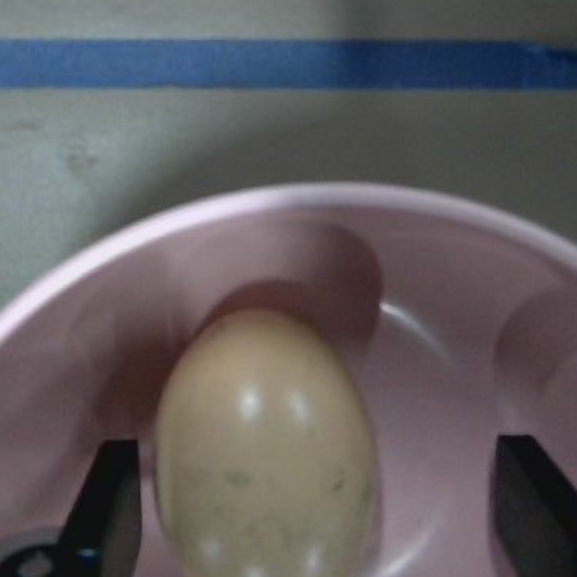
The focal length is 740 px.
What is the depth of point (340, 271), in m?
0.144
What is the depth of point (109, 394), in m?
0.149
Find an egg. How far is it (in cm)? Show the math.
Position in the image: (268, 475)
Opposite edges: (155, 447), (373, 447)
Apparent size = 373 - 155 = 218 px
Actual size ≈ 4.0 cm
Depth = focal length · actual size / apparent size = 740 · 4.0 / 218 = 13.6 cm
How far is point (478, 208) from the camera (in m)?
0.100
